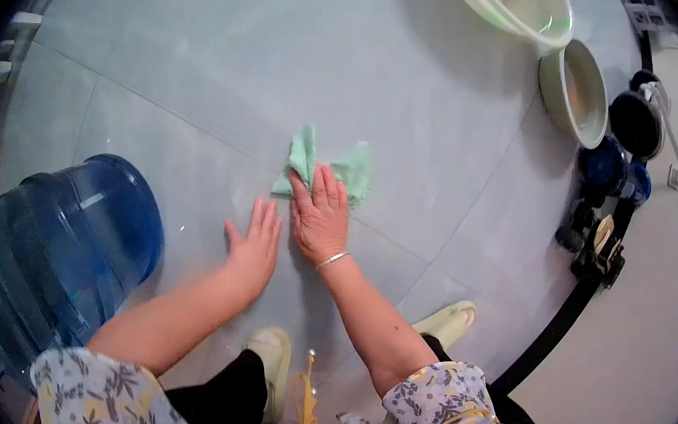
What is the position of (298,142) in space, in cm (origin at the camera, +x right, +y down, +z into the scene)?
(-6.3, -10.7, 38.0)

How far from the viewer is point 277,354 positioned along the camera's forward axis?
46.0 centimetres

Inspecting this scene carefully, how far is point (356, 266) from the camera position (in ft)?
1.288

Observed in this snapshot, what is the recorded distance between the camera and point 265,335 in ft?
1.512

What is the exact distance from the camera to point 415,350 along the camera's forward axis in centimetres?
26.0

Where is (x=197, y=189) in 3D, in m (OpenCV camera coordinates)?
(-0.240, -0.041, 0.384)

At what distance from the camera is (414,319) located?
54.8cm

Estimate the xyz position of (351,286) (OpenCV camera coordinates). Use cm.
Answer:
(1.7, 10.4, 34.6)

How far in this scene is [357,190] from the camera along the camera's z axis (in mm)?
420

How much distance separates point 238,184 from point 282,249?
0.137 m

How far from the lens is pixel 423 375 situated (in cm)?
21.9

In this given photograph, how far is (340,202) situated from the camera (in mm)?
409

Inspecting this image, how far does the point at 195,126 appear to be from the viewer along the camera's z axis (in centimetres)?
35.7
